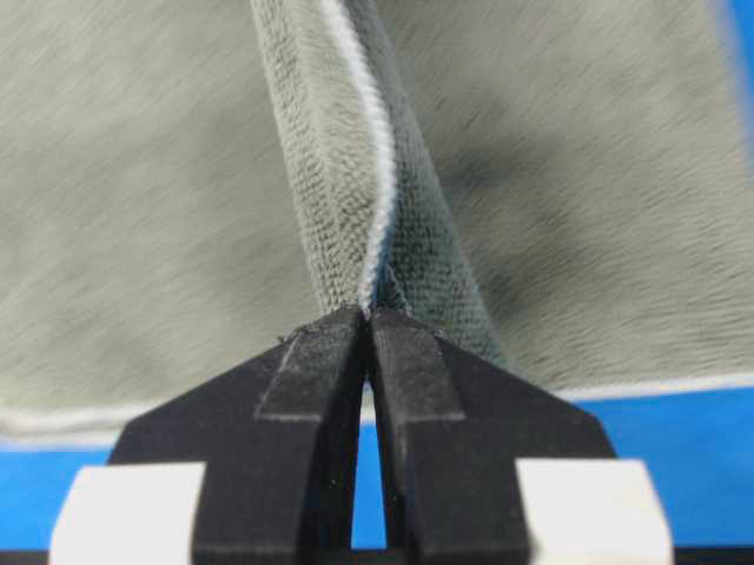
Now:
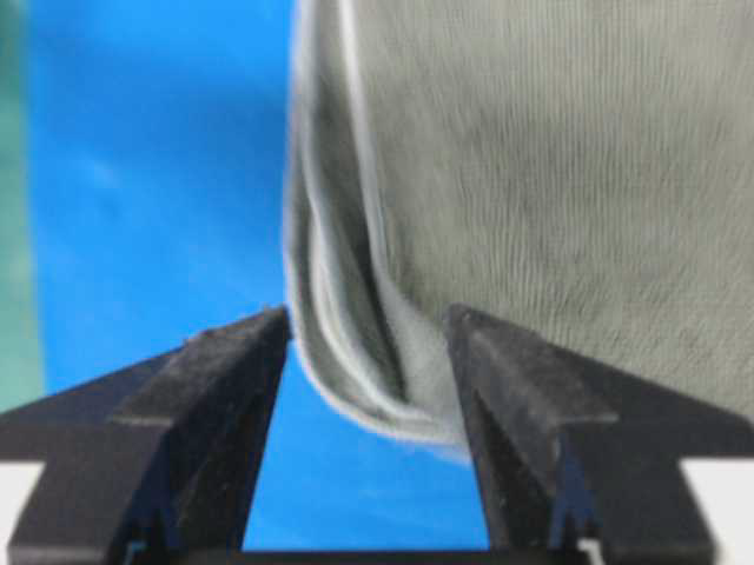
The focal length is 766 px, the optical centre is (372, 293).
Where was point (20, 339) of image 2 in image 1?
out of view
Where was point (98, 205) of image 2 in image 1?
out of view
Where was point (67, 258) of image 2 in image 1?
out of view
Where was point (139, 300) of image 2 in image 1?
out of view
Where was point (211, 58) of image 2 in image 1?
out of view
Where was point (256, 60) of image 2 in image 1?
out of view
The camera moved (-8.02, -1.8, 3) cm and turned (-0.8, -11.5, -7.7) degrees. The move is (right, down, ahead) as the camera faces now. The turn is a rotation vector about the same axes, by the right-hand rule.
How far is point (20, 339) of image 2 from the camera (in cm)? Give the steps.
Match in image 1: out of view, so can't triangulate
Depth ≈ 25.7 cm
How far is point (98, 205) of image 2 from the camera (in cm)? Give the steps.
Match in image 1: out of view, so can't triangulate
Depth ≈ 25.1 cm
